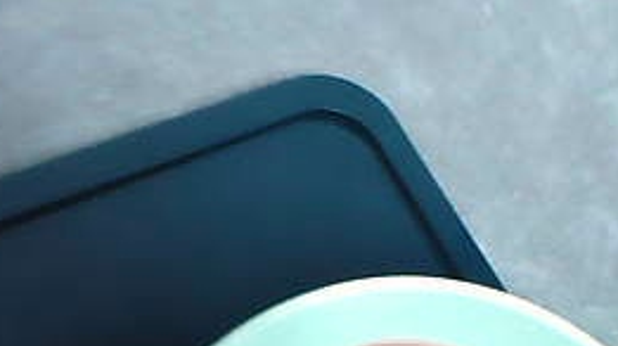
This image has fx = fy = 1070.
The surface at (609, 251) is 0.0 centimetres above the table.
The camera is 26.9 centimetres above the table.
